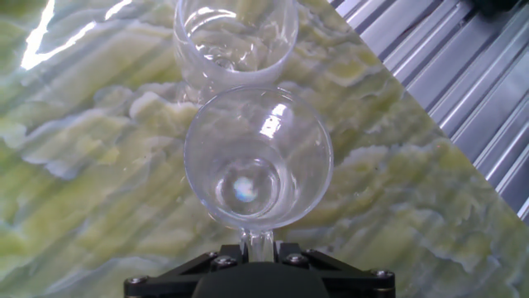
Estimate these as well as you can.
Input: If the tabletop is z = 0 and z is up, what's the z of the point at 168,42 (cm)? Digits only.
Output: 0.0
